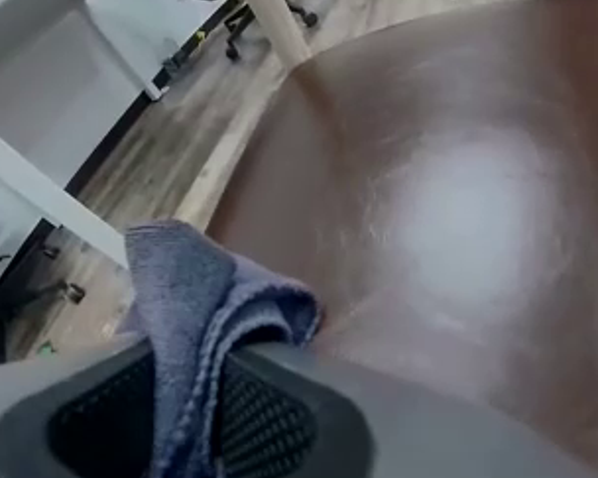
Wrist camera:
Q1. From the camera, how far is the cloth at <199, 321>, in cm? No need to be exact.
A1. 9 centimeters.

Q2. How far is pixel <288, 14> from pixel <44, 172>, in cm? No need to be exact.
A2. 141 centimeters.

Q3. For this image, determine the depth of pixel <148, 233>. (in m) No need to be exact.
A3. 0.09 meters.

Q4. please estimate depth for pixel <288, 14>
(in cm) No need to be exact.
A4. 20 centimeters.

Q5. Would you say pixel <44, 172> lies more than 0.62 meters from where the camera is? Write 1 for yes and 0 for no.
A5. 1

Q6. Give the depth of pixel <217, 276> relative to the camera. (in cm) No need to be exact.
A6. 9 centimeters.

